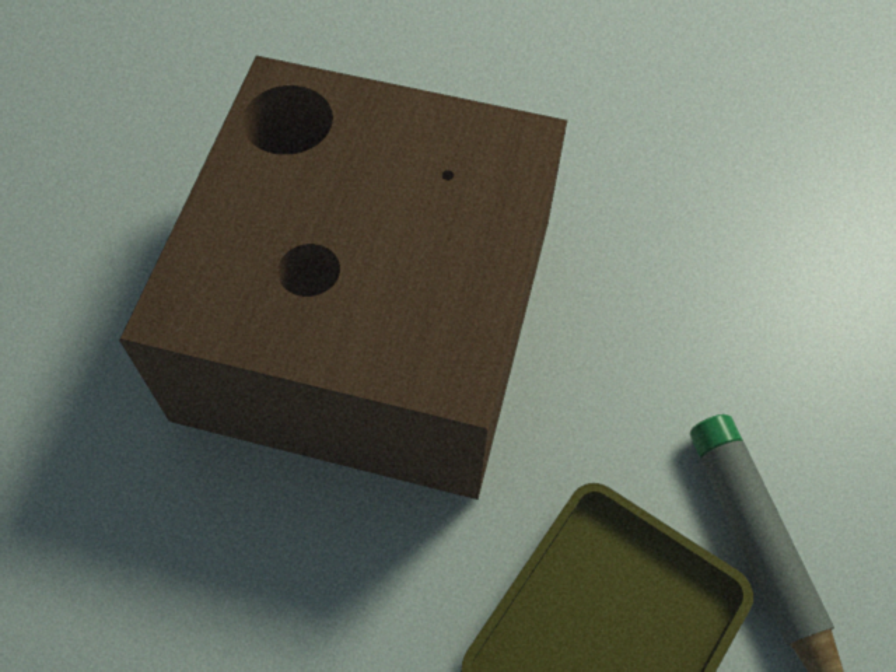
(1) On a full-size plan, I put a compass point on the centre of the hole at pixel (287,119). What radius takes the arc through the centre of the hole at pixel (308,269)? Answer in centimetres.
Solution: 7
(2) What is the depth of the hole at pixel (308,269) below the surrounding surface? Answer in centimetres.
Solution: 2
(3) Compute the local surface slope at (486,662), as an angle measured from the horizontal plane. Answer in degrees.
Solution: 0
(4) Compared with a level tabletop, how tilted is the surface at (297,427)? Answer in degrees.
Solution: 90
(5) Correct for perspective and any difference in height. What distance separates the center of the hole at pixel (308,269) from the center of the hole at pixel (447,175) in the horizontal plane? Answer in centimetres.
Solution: 6
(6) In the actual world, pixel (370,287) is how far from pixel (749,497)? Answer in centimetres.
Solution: 15
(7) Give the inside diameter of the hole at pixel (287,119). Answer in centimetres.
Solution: 3
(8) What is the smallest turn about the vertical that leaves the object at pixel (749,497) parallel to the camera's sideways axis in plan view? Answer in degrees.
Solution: 73
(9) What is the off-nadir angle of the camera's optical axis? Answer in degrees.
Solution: 28
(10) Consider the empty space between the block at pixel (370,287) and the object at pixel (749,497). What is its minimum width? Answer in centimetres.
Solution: 7
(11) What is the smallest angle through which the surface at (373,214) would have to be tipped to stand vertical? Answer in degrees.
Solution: 90
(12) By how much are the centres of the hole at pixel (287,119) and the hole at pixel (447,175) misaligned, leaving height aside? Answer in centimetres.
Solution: 6
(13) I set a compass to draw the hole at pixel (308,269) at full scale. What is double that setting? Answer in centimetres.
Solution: 2
